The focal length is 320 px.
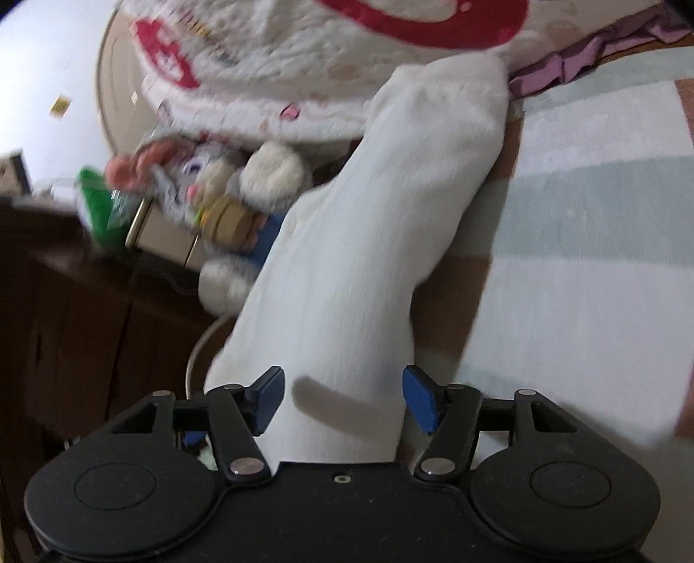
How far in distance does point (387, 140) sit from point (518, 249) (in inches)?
4.51

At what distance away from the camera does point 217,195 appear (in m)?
0.56

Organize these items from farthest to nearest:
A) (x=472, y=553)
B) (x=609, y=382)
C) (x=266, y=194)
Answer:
1. (x=266, y=194)
2. (x=609, y=382)
3. (x=472, y=553)

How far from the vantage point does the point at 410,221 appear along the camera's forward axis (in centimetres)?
18.3

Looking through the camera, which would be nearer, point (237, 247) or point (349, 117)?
point (349, 117)

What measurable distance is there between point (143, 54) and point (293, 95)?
0.43 metres

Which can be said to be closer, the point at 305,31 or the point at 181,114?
the point at 305,31

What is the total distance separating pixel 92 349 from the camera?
465 millimetres

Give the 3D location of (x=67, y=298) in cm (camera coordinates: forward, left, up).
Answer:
(43.1, 48.9, 0.3)

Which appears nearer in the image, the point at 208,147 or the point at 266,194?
the point at 266,194

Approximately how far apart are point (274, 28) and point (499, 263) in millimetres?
365

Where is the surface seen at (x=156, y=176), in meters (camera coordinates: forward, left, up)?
(0.541, 0.367, 0.249)

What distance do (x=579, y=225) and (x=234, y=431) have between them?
19.6 cm

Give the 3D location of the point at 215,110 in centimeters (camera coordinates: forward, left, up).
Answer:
(52.8, 24.5, 37.5)

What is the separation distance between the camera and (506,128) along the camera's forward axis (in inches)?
8.78

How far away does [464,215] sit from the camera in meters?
0.24

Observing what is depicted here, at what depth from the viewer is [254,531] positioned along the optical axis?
41 millimetres

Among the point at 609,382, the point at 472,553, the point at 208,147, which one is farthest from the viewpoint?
the point at 208,147

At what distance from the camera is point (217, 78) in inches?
16.94

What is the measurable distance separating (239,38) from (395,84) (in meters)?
0.27

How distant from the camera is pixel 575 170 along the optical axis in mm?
155

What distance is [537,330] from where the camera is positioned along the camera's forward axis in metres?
0.15

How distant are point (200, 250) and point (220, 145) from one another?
26.6cm
